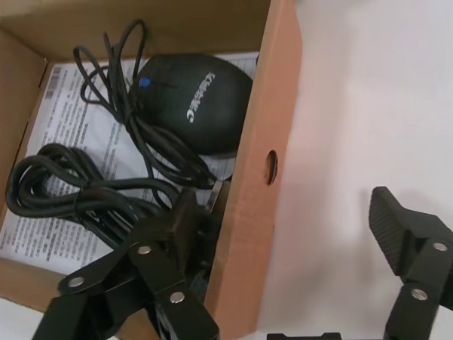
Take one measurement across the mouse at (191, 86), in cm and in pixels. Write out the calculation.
Real span ≈ 5.1 cm
Edge pixels: (179, 138), (199, 54)
Apparent span = √((199 - 179)² + (138 - 54)²) = 86 px
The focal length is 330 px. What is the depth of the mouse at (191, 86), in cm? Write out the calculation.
Distance from the camera = focal length · real span / apparent span = 330 · 5.1 / 86 = 19.6 cm
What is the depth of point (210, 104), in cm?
17.8
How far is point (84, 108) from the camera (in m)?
0.25
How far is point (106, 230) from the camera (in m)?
0.20
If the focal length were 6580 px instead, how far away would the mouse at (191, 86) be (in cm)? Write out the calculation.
Distance from the camera = focal length · real span / apparent span = 6580 · 5.1 / 86 = 390.2 cm
